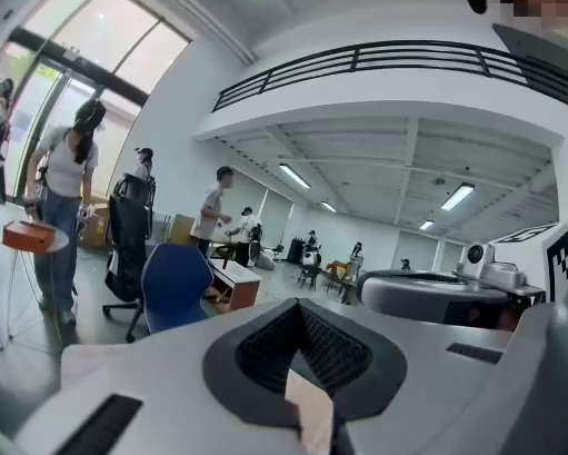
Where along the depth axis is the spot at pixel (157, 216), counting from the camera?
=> 104.4 inches
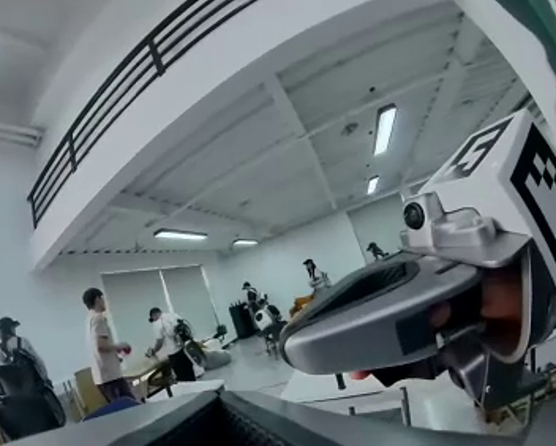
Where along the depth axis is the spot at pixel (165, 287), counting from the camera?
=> 176.9 inches
